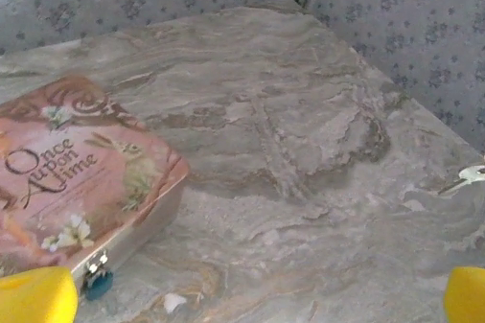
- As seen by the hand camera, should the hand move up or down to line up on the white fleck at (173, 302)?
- down
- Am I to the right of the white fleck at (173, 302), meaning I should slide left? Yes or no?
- yes
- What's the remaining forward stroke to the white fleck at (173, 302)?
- roughly 19.8cm
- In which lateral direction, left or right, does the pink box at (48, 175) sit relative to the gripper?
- left
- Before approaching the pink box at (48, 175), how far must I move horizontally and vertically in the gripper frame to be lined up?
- left: 18.3cm / down: 9.1cm
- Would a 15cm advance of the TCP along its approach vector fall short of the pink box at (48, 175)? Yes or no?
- yes
